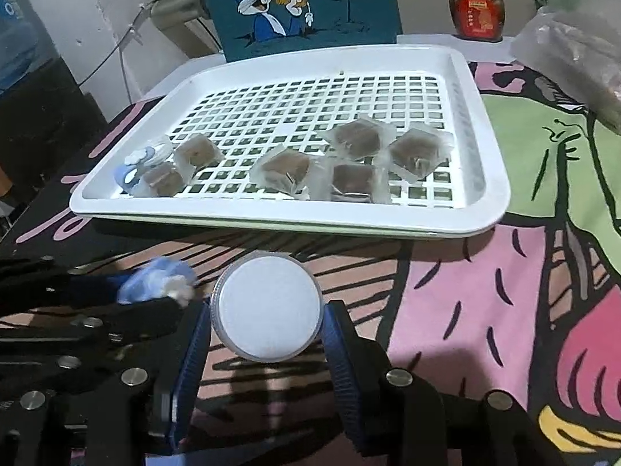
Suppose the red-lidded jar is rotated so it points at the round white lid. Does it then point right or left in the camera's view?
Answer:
left
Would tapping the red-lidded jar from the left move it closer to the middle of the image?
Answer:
no
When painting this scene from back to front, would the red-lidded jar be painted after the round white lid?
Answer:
no
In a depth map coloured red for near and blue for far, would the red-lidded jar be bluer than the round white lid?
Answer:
yes
